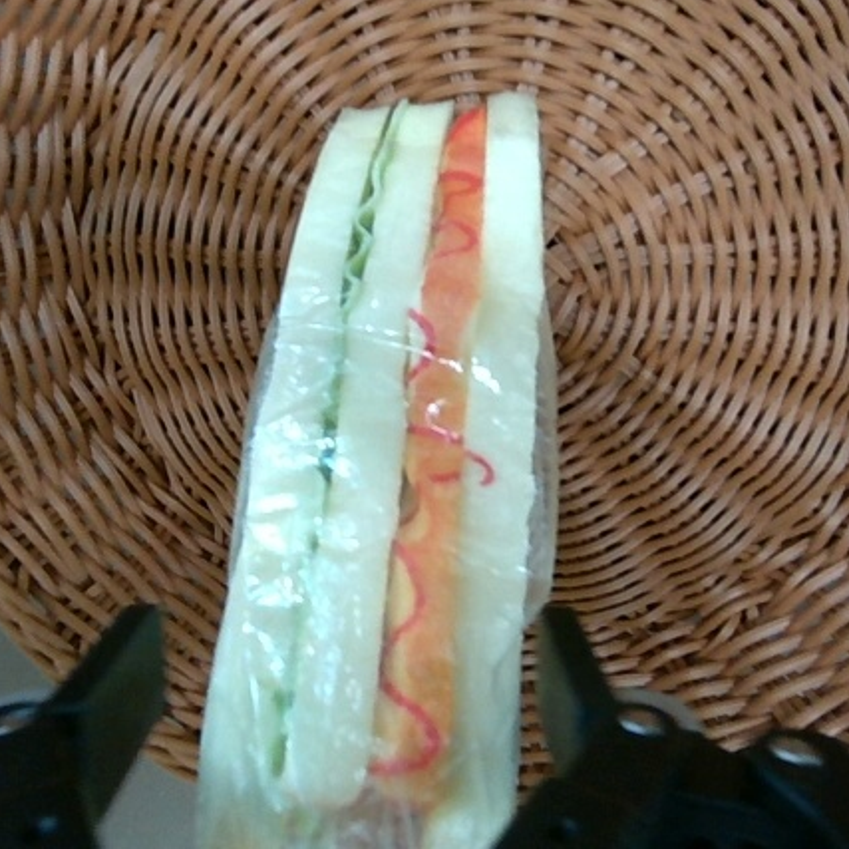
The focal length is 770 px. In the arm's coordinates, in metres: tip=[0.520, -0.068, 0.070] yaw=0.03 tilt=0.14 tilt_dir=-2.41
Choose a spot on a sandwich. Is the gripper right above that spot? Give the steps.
Sandwich: at (386, 494)
Going straight down, the gripper lands at: (355, 629)
Error right in the picture ≈ 0.010 m
Error up in the picture ≈ 0.042 m
Picture right, in the arm's axes = (cos(yaw), sin(yaw)) = (cos(0.03), sin(0.03)) = (1.000, 0.030)
Picture up, in the arm's axes = (-sin(yaw), cos(yaw)) = (-0.030, 1.000)
Move = error right * picture right + error up * picture up = 0.010 * (1.000, 0.030) + 0.042 * (-0.030, 1.000) = (0.009, 0.042) m
New position = tip + move = (0.520, -0.068) + (0.009, 0.042) = (0.529, -0.026) m
Length of the move = sqrt(0.009^2 + 0.042^2) = 0.043 m
Lined up (within 0.02 m)? 0.043 >= 0.02, so no
